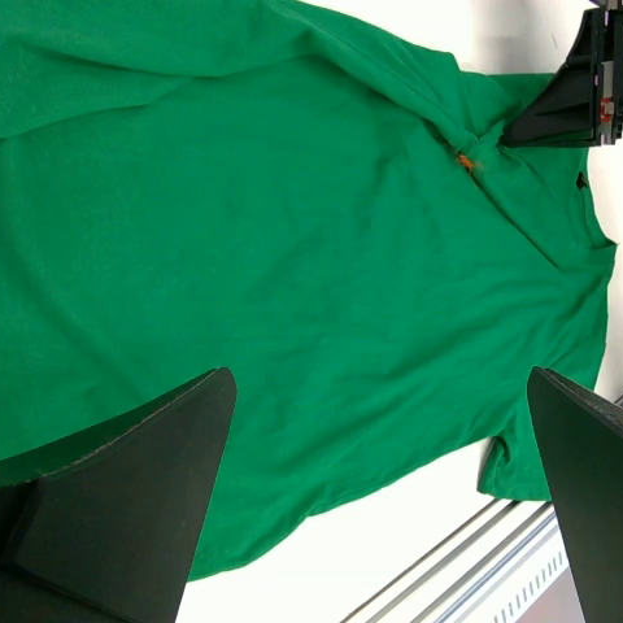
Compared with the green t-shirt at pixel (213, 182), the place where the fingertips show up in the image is lower.
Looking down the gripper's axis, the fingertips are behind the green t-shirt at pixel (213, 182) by 17.6 cm.
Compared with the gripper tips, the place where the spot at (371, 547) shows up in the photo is lower.
